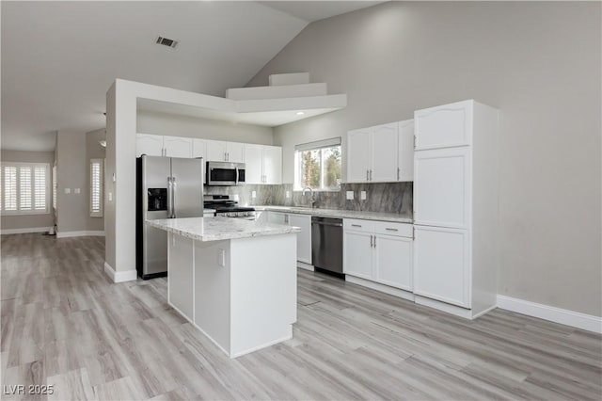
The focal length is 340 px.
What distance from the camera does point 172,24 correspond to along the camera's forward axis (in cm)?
509

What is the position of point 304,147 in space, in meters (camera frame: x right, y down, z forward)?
(0.06, -0.96, 6.25)

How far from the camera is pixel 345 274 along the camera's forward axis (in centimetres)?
456

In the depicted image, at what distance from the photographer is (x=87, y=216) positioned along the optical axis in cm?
927

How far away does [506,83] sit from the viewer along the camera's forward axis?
138 inches

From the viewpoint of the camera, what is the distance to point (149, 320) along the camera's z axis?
317cm

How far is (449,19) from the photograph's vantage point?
398 cm

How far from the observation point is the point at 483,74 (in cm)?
369

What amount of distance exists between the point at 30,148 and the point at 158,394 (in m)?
10.6

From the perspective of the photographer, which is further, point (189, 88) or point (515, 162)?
point (189, 88)

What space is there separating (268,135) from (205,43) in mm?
2088

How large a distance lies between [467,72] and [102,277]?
5335mm

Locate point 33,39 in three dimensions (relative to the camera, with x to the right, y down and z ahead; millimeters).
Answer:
(-3674, -2215, 4727)

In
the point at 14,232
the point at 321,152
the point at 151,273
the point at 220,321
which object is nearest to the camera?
the point at 220,321

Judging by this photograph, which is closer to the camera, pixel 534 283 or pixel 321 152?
pixel 534 283

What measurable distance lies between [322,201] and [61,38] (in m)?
4.48

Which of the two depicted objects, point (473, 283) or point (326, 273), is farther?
point (326, 273)

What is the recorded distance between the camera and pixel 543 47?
324 centimetres

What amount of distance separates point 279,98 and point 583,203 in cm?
419

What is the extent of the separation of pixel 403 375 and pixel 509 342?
1115 millimetres

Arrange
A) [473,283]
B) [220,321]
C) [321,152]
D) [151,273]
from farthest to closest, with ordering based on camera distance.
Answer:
[321,152] > [151,273] > [473,283] > [220,321]

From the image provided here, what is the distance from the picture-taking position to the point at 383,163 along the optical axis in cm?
444

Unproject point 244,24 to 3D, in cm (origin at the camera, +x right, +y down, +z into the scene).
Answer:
(-92, -286, 559)
